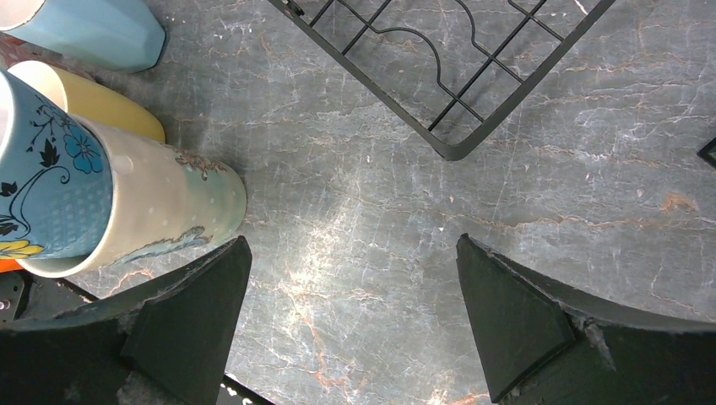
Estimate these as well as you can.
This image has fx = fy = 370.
With respect to the fingers, the beige cup at (180, 191) is located on the left.
With respect to the fingers, the blue cup at (56, 175) is located on the left.
To be level with the blue cup at (56, 175), the gripper must still advance 27 mm.
The camera sees the beige cup at (180, 191) at a depth of 241 mm.
